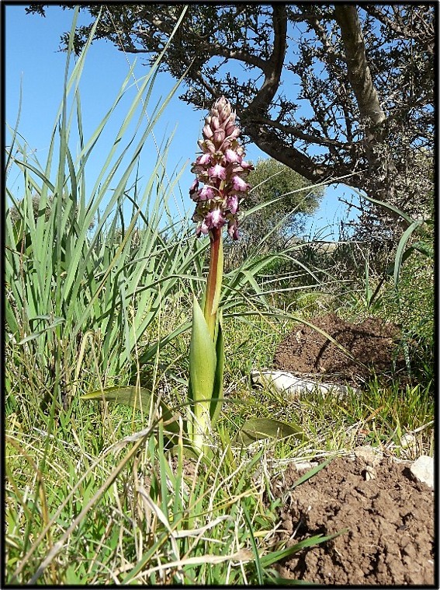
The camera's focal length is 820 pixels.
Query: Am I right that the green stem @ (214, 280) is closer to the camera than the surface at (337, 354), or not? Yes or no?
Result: yes
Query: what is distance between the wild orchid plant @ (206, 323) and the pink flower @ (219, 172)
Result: 20 cm
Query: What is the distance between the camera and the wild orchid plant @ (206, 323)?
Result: 107 cm
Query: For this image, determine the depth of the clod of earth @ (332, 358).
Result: 150 cm
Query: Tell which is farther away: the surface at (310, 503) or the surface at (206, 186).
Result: the surface at (206, 186)
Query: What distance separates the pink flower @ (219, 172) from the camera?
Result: 106 cm
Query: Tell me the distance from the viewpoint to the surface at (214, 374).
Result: 107 cm
